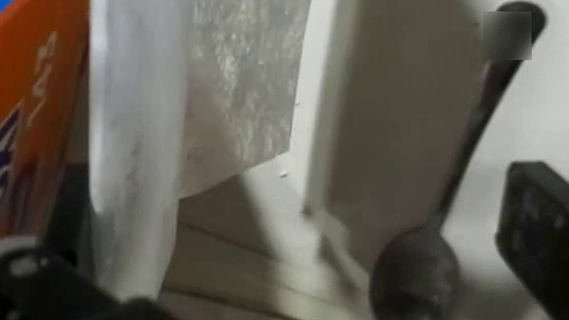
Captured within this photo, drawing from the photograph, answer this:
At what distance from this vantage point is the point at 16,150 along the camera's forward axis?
0.279 meters

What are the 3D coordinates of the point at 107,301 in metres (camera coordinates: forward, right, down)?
(0.102, -0.024, 0.019)

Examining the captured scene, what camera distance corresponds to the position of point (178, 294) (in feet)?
1.455

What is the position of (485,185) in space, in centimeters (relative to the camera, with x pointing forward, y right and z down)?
(36.8, 8.9, 1.1)

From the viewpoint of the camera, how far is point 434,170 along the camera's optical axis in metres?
0.366

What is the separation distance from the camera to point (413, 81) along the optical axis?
1.117 ft

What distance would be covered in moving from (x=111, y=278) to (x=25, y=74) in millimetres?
134

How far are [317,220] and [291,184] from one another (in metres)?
0.024

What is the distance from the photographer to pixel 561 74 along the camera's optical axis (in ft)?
1.079

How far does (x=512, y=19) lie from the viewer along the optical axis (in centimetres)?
31.4

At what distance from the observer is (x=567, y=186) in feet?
0.505

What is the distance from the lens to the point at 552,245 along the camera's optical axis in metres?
0.151

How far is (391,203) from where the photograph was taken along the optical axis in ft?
1.251

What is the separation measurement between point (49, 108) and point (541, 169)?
211mm

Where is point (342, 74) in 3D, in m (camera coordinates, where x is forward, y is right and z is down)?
(0.343, 0.025, -0.038)
